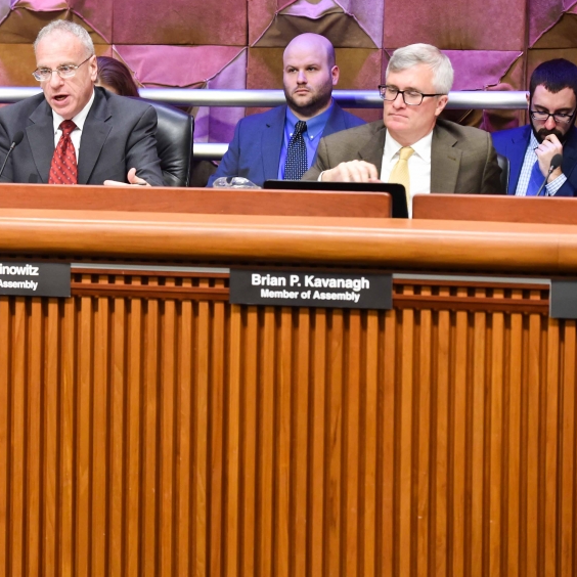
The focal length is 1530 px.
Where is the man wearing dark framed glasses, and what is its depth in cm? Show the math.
Location: (412, 135)
Endpoints: (320, 141), (488, 135)
Span in pixels = sqrt((488 - 320)^2 + (141 - 135)^2) = 168 px
True span: about 50.6 cm
Distance = focal length * true span / span in pixels = 1530 * 50.6 / 168 = 460.8 cm
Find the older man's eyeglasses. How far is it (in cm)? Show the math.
Location: (59, 71)
Endpoints: (31, 75), (94, 55)
Span in pixels = sqrt((94 - 31)^2 + (75 - 55)^2) = 66 px
True span: about 20.8 cm
Distance = focal length * true span / span in pixels = 1530 * 20.8 / 66 = 482.2 cm
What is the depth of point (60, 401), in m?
2.94
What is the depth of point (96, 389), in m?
2.92
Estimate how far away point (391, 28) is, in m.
6.36
